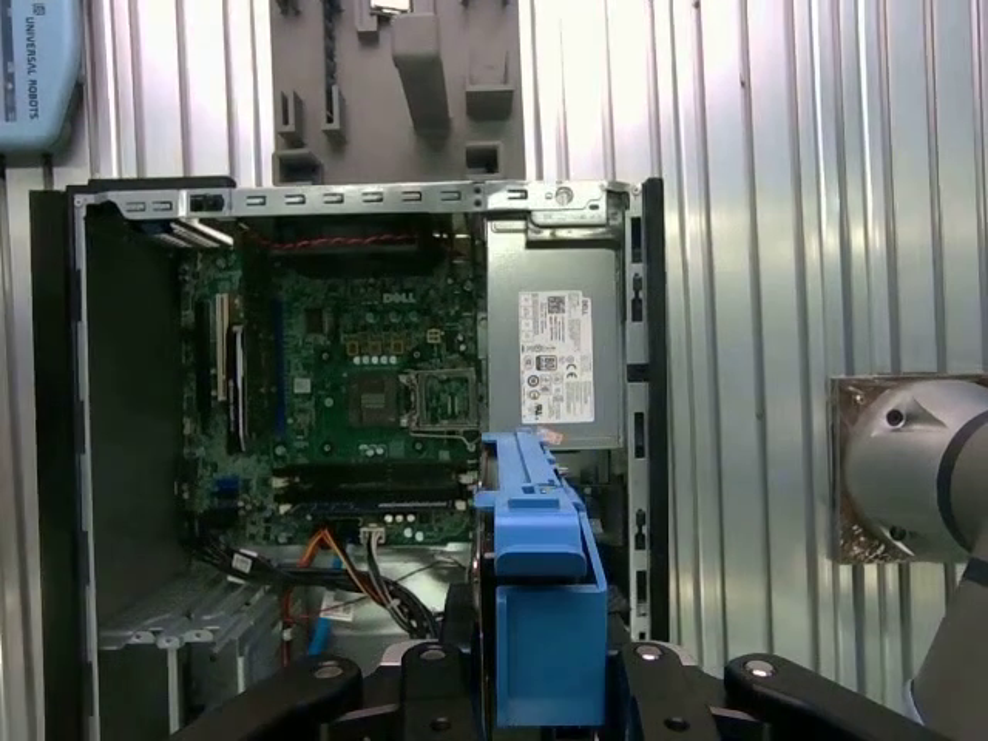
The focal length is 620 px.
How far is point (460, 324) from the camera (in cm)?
50.0
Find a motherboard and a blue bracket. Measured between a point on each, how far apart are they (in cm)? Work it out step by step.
Motherboard: pixel (334, 394), depth ≈ 50.0 cm
Blue bracket: pixel (550, 616), depth ≈ 11.8 cm
Offset in the image plane ≈ 14.3 cm
Depth offset = 50.0 - 11.8 = 38.2 cm
Distance = sqrt(offset in the image plane^2 + depth offset^2) = sqrt(14.3^2 + 38.2^2) = 40.8 cm
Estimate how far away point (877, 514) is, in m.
0.49
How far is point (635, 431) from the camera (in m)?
0.35
